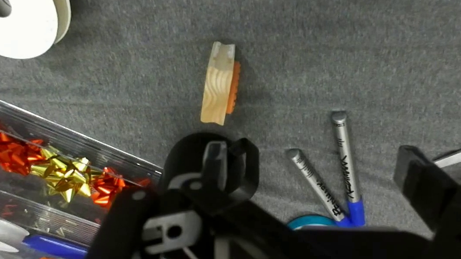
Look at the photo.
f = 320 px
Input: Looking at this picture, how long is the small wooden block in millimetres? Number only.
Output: 68
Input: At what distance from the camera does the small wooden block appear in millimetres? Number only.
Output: 245
